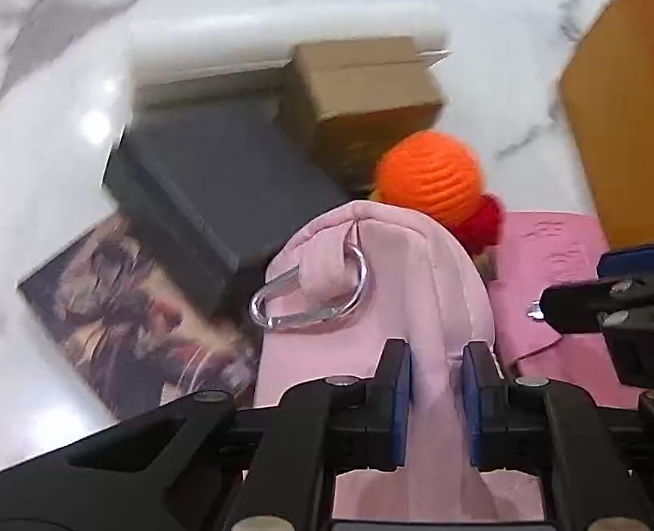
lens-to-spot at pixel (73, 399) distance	239 millimetres
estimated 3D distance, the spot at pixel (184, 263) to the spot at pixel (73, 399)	78 millimetres
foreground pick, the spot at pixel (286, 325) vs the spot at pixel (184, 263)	The spot at pixel (286, 325)
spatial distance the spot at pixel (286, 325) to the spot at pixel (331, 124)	118 millimetres
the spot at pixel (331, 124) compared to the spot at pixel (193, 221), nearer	The spot at pixel (193, 221)
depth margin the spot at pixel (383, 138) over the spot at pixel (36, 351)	38 millimetres
